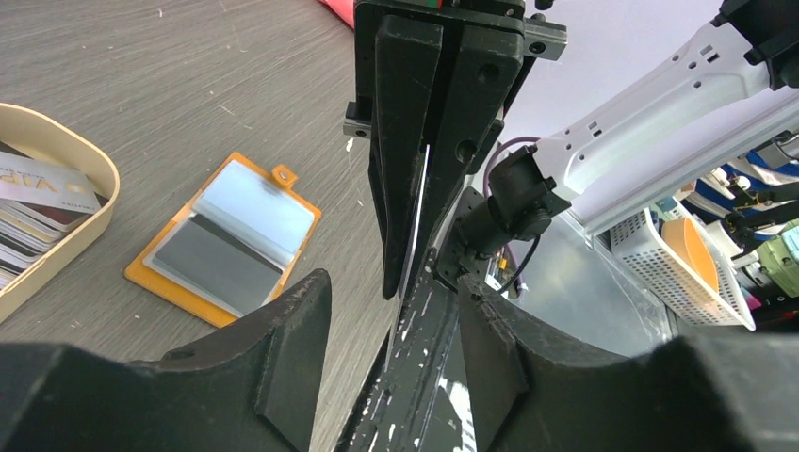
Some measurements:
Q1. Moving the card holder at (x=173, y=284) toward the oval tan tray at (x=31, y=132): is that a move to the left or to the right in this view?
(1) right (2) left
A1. 2

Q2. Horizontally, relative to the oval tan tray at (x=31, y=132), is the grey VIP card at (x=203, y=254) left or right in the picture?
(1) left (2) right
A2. 2

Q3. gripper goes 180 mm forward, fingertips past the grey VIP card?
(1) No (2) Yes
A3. 2

